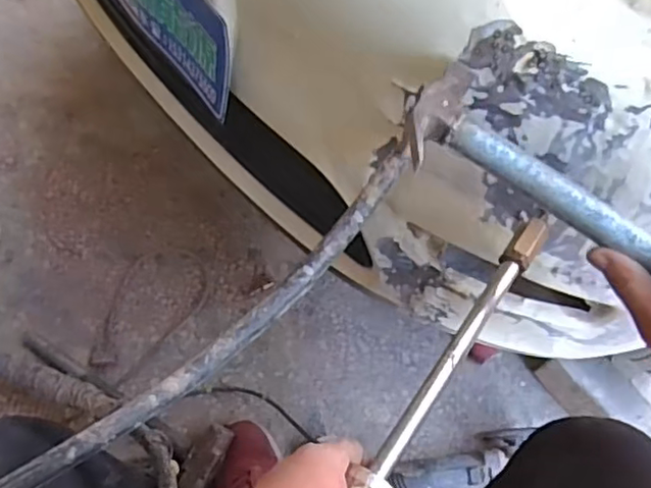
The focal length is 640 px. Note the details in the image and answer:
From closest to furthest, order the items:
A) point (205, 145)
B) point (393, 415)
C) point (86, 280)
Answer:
point (205, 145)
point (393, 415)
point (86, 280)

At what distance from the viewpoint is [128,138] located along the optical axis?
1284mm

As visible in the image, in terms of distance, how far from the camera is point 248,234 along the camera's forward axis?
3.864 ft

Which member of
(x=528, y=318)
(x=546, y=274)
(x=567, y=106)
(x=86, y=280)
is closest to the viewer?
(x=567, y=106)

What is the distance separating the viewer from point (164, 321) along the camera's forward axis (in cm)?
109.2

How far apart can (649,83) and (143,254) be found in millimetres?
884

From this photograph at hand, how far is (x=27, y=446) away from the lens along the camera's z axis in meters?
0.53

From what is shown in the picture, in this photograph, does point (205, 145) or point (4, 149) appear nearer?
point (205, 145)

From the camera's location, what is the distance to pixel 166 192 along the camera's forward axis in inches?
47.99

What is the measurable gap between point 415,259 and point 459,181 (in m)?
0.14

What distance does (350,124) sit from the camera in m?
0.64

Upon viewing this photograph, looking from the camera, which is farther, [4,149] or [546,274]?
[4,149]

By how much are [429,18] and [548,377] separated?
27.97 inches

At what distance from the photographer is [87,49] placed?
141.4cm

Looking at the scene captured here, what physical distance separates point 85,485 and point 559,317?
20.22 inches

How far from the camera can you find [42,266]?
114.1 centimetres

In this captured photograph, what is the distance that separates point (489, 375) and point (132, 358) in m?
0.60

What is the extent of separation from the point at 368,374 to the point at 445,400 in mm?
131

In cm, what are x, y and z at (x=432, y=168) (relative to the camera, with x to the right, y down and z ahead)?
(9.8, -6.8, 61.3)

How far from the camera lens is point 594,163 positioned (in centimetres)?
52.6

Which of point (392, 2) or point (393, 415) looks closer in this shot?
point (392, 2)

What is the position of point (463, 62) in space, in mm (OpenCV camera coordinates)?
(104, -136, 510)

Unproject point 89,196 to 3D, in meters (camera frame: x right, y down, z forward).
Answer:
(-0.451, -0.088, 1.212)
